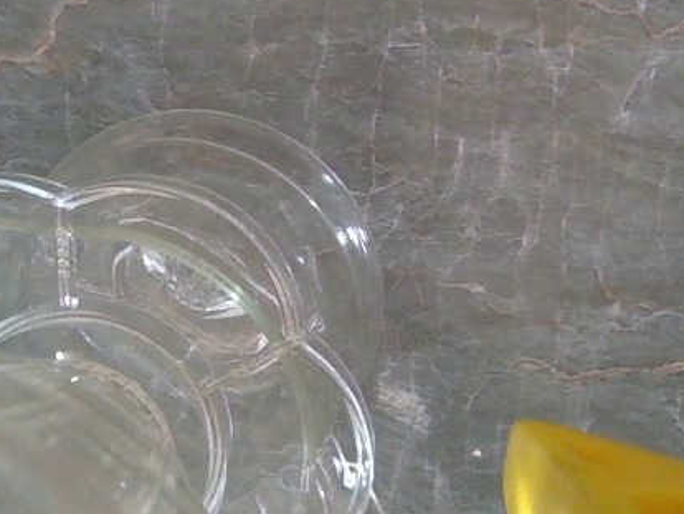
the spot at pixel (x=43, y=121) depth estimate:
192 mm.
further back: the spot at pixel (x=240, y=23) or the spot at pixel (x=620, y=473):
The spot at pixel (x=240, y=23).
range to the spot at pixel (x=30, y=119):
192 mm.
